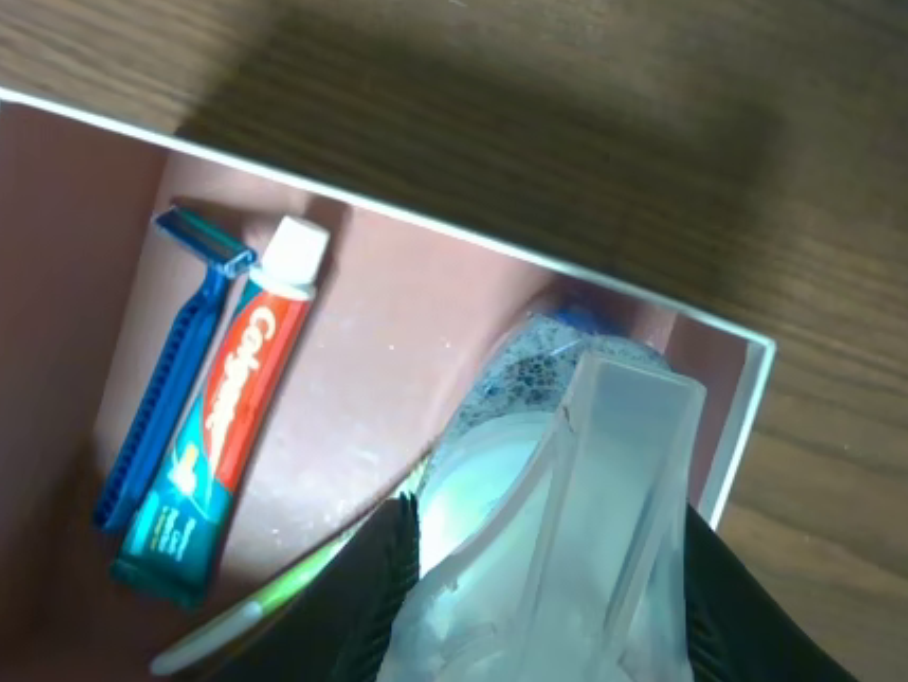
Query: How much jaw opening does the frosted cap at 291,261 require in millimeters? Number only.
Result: 17
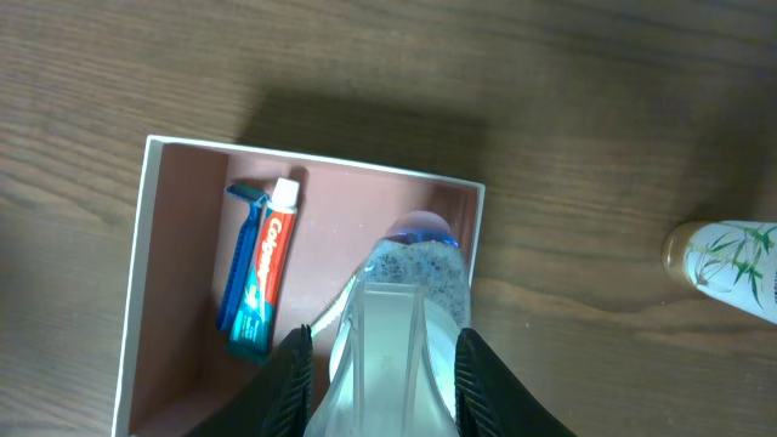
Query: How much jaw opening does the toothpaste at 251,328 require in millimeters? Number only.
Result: 24
